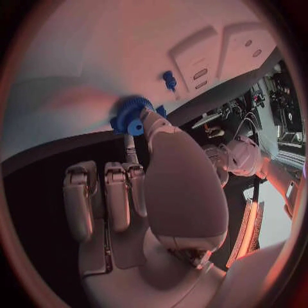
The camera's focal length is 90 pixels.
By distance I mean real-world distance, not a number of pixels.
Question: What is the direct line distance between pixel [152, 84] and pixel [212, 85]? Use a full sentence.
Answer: In the real scene, pixel [152, 84] and pixel [212, 85] are separated by 145 mm, point to point.

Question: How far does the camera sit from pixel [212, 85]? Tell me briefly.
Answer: The distance between the lens and pixel [212, 85] is 141 mm.

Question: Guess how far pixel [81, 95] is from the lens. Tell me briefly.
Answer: From the lens, pixel [81, 95] is about 62 mm away.

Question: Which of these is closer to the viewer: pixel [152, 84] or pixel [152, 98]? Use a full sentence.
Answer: Checking pixel [152, 84] against pixel [152, 98], the one with less depth is pixel [152, 84].

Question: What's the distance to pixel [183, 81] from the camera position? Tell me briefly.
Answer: From the lens, pixel [183, 81] is about 115 mm away.

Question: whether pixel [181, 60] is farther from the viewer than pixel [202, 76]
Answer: No.

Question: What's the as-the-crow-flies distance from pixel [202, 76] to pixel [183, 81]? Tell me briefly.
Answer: Going straight from pixel [202, 76] to pixel [183, 81] covers 30 mm.

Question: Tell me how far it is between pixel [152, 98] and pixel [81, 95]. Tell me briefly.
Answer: As the crow flies, pixel [152, 98] to pixel [81, 95] is 108 mm.

